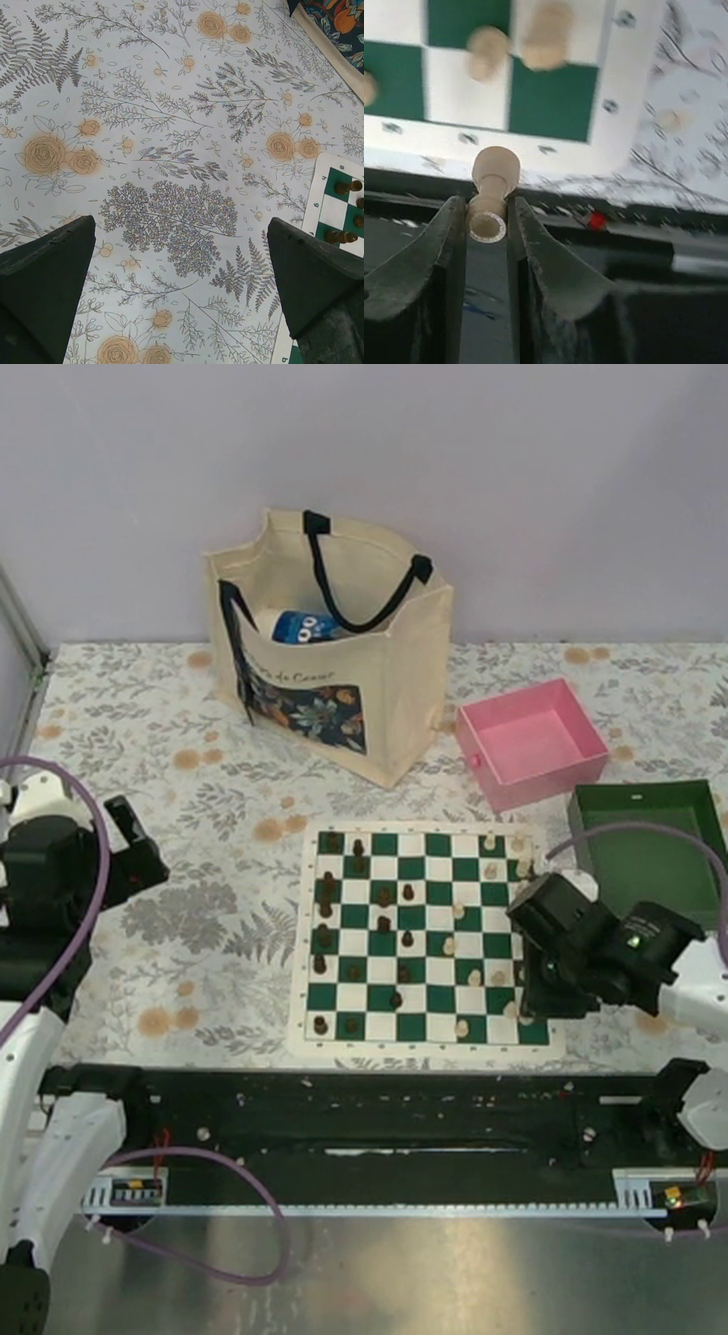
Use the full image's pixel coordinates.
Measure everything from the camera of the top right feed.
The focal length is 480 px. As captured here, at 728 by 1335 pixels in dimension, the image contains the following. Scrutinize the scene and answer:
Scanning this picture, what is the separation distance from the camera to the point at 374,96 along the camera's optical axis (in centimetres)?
21.0

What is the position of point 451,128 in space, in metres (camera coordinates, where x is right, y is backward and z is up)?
(-0.044, -0.217, 0.025)

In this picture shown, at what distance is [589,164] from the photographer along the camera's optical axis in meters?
0.22

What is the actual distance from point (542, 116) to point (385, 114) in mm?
74

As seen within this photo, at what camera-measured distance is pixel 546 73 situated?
0.20m

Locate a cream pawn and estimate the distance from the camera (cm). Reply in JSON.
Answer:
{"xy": [491, 173], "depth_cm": 15.3}

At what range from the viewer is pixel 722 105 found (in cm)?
20.4

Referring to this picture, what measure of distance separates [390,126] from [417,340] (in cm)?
16.0

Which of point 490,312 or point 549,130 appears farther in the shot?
point 490,312

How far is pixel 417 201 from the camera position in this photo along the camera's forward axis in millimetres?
251

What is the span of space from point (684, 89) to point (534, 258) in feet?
0.43

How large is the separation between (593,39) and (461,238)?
0.335 feet

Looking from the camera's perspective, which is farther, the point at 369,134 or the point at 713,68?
the point at 369,134

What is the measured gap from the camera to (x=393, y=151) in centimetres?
22.8

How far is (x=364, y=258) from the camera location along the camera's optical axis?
272 mm

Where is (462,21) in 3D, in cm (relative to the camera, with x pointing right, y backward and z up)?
(-3.4, -18.7, 6.6)

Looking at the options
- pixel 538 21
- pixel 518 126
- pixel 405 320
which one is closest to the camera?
pixel 405 320

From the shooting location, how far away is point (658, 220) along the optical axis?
0.820 feet
